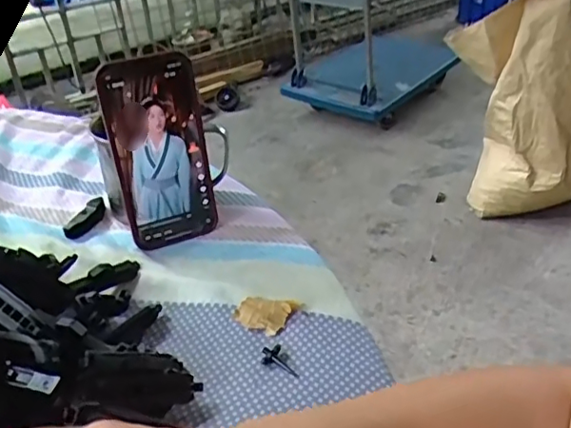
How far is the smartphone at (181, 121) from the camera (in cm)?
48.9
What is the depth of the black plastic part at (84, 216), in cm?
54.2
